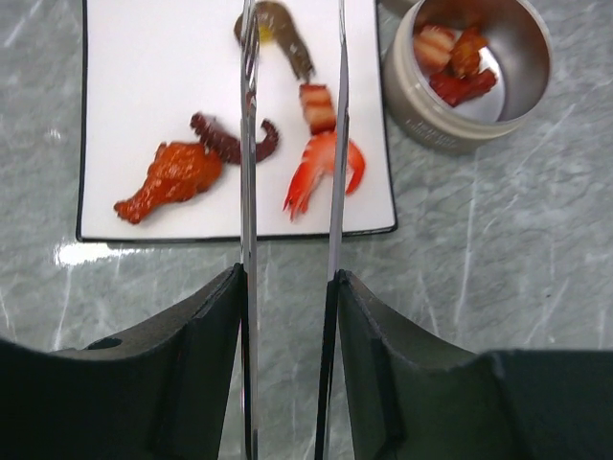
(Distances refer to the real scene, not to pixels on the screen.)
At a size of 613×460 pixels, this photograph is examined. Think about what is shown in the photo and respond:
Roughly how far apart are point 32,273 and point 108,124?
0.114 m

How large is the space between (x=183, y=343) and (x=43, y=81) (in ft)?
0.923

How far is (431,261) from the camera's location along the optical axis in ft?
0.959

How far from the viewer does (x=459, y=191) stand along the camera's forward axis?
0.995 feet

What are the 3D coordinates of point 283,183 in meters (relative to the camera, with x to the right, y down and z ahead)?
(-0.015, -0.035, 0.271)

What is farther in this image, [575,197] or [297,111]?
[575,197]

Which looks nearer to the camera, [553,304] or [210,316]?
[210,316]

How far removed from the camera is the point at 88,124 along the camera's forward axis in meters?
0.252

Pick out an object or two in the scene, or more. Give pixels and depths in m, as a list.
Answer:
- glazed orange-brown chunk (168, 176): 0.236 m
- food (458, 66): 0.291 m
- white plate (144, 78): 0.264 m
- dark curled tentacle (235, 144): 0.257 m
- lunch box (430, 125): 0.266 m
- red shrimp (322, 168): 0.266 m

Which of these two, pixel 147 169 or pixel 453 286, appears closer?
pixel 147 169

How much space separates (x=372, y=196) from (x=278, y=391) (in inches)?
6.04

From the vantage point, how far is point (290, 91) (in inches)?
11.07

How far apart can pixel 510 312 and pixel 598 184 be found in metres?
0.143

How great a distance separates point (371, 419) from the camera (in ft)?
0.245

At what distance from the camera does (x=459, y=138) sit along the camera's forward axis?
0.268m

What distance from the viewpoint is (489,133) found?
0.261 metres

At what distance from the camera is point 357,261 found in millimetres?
284

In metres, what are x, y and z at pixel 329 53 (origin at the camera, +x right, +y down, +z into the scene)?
(0.018, -0.138, 0.287)
